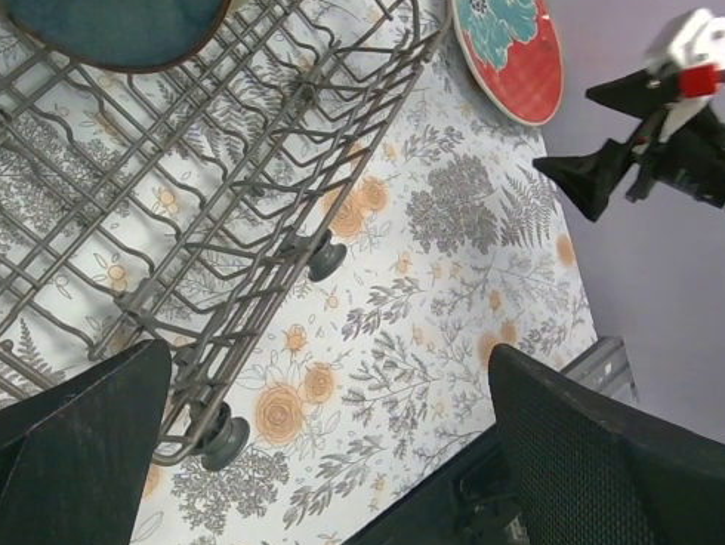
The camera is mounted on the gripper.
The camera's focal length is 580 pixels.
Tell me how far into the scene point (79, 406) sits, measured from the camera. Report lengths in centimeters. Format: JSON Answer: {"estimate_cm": 9.5}
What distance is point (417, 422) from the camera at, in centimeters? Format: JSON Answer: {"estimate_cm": 49.5}
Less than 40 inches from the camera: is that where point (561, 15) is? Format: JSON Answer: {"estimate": true}
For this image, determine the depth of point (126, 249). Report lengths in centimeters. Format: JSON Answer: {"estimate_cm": 33.0}
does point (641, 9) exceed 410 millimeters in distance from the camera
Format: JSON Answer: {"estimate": true}
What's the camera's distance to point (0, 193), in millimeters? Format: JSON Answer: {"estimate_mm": 299}
